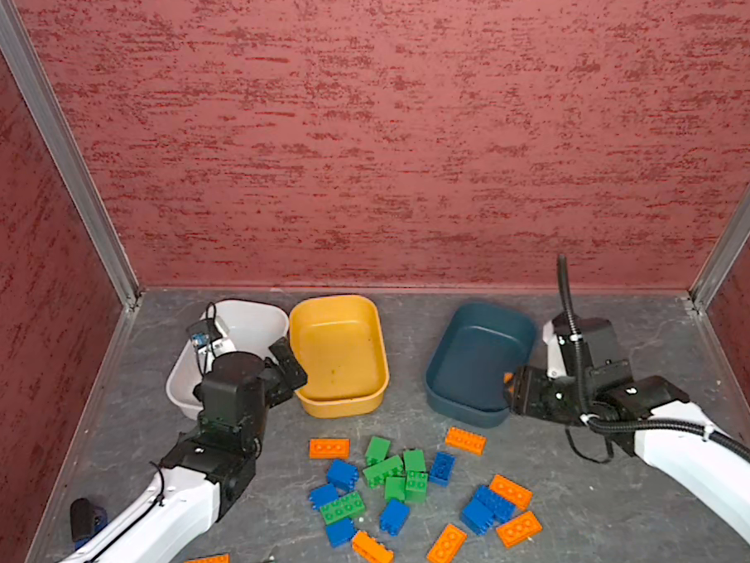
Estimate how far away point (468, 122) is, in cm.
97.4
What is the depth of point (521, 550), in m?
0.899
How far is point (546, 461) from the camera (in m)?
0.994
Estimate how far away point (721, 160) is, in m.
1.042
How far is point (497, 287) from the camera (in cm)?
127.0
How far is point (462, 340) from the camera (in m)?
1.153
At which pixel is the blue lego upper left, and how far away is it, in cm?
(341, 473), 95.9 cm
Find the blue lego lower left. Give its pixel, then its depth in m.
(338, 535), 0.909 m
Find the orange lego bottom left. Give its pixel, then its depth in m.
(370, 549), 0.872 m
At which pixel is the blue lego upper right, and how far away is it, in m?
(444, 464), 0.976 m
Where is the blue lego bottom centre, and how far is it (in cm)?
(393, 516), 93.1 cm
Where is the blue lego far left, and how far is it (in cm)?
(323, 495), 94.0 cm
